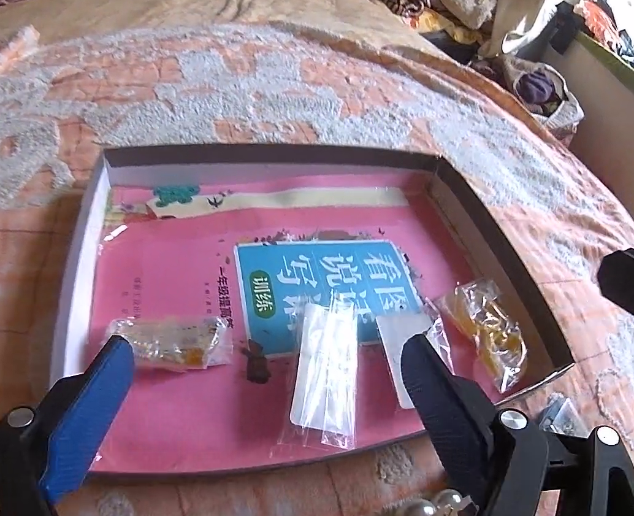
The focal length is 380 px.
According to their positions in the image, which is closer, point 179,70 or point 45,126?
point 45,126

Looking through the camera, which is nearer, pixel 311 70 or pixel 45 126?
pixel 45 126

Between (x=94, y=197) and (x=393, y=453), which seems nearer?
(x=393, y=453)

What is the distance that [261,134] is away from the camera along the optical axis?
0.357 meters

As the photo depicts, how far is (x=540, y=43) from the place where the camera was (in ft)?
4.620

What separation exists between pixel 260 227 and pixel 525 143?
0.464 meters

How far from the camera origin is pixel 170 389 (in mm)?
180

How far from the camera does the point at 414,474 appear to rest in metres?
0.184

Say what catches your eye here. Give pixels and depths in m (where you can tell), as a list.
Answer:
- long clear plastic sleeve (324, 374)
- shallow cardboard box lid (481, 214): 0.303 m

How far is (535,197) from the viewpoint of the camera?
42.1cm

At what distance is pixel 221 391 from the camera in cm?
18.8

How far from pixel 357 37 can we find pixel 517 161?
456mm

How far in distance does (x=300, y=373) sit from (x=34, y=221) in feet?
0.710

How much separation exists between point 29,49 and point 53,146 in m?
0.369

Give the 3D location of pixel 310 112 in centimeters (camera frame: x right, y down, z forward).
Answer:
(-0.4, -16.8, 41.7)

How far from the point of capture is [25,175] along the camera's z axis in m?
0.248

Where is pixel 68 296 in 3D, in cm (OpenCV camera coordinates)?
(-12.8, 2.2, 16.6)

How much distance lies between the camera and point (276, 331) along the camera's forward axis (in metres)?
0.218
